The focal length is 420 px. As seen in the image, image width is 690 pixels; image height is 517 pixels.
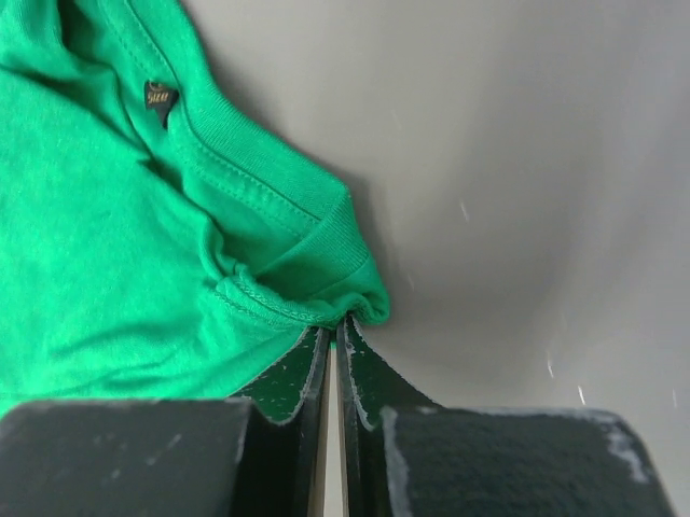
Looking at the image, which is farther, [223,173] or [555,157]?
[223,173]

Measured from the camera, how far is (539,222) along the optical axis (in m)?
0.12

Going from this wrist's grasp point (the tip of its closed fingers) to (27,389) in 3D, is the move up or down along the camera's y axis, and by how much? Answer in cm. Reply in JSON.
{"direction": "down", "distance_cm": 3.2}

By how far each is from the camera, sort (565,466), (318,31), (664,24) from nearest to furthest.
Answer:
(565,466) < (664,24) < (318,31)

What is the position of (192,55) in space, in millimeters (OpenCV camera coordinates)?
(-49, -66, 134)

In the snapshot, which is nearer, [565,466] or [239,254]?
[565,466]

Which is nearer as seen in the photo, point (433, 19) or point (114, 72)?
point (433, 19)

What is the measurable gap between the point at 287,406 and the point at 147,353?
10.5cm

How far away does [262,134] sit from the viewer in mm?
136

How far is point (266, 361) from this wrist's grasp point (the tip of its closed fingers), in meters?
0.03

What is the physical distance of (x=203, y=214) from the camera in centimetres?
14.5

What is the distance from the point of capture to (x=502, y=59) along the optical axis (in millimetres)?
117

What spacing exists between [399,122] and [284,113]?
0.04 metres

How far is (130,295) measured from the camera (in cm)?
15.3

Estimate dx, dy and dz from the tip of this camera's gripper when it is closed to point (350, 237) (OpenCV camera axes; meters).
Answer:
(0.006, -0.028, -0.012)

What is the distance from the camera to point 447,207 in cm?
13.1

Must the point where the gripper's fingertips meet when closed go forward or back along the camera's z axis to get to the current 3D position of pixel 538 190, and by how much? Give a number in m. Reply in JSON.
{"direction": "back", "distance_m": 0.027}

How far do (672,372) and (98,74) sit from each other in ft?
0.67

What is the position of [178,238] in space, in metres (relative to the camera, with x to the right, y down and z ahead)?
(-0.059, -0.008, 0.149)

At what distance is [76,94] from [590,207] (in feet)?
0.56

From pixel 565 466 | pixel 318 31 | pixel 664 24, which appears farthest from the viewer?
pixel 318 31

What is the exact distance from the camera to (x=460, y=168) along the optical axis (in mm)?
127

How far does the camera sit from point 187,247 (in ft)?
0.49

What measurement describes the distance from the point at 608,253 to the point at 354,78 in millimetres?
92

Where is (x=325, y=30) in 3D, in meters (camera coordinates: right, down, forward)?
(-0.006, -0.072, 0.131)

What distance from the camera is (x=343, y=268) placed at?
0.14 m

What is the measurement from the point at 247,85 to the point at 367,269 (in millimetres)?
75
